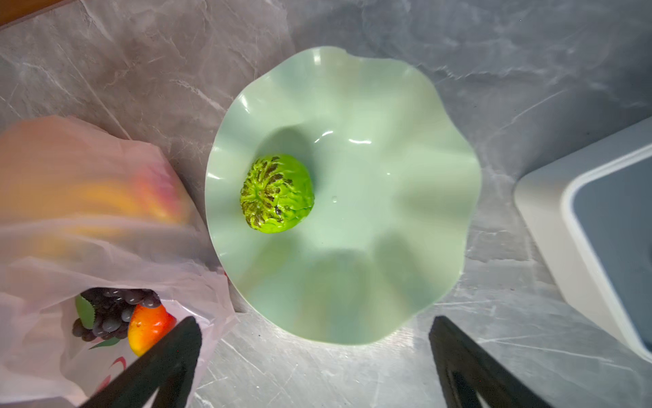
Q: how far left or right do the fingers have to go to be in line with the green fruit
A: left by 3.2 cm
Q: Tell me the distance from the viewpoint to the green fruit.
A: 18.9 cm
